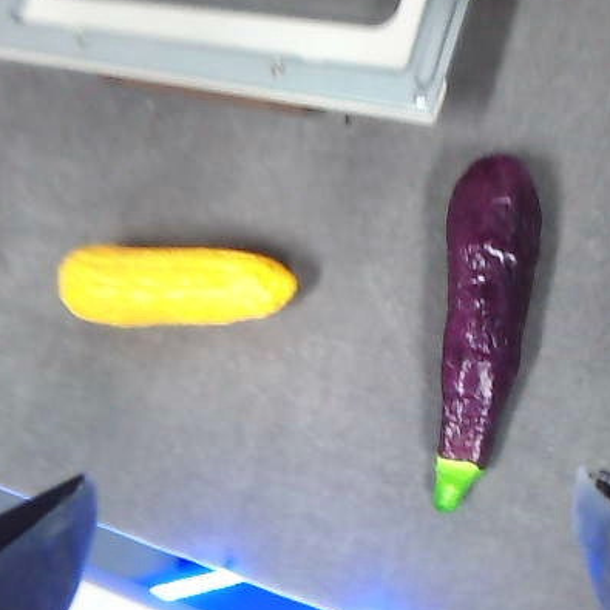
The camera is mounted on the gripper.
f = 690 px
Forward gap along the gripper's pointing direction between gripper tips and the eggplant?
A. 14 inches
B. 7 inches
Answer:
B. 7 inches
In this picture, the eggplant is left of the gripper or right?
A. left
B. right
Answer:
B. right
